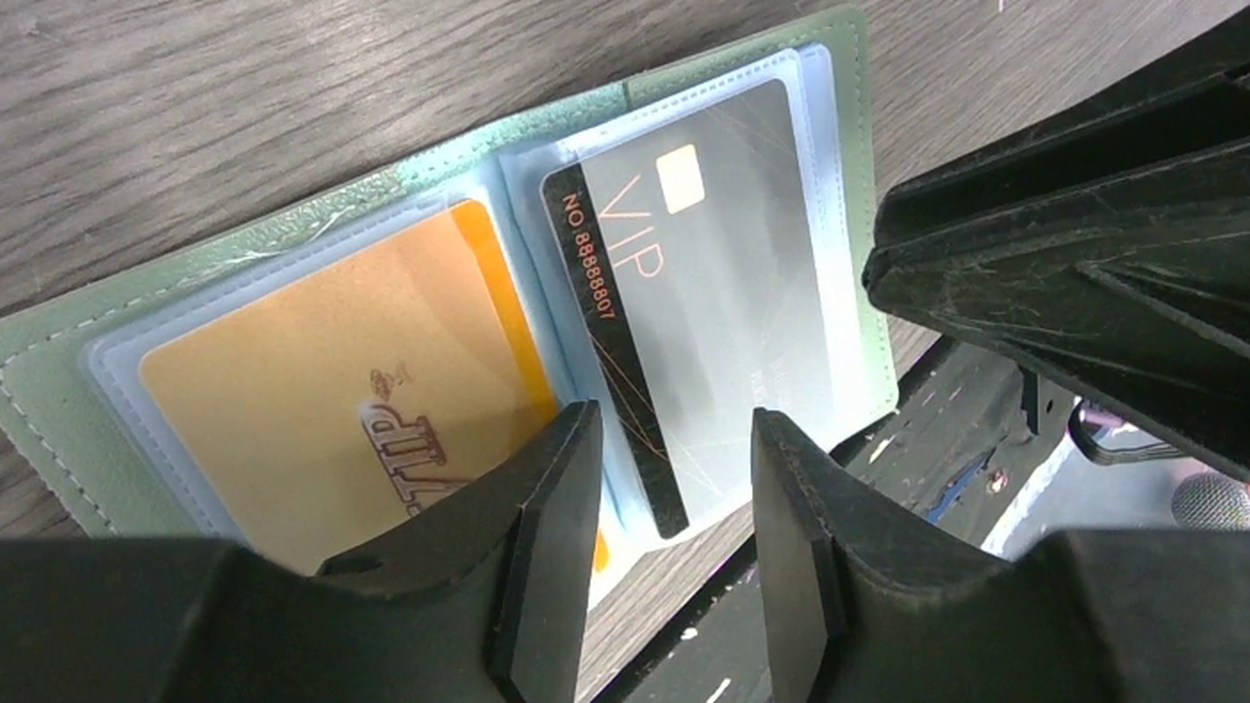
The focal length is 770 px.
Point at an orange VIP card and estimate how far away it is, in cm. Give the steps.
Pixel: (348, 398)
Edges: (204, 473), (525, 318)
Size in pixels = sqrt((525 - 204)^2 + (473 - 318)^2) = 356 px
True size ≈ 5.4 cm
Distance from the camera = focal length * true size / size in pixels = 770 * 5.4 / 356 = 11.7 cm
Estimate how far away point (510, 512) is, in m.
0.092
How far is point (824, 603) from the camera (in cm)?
7.1
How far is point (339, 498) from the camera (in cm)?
12.2
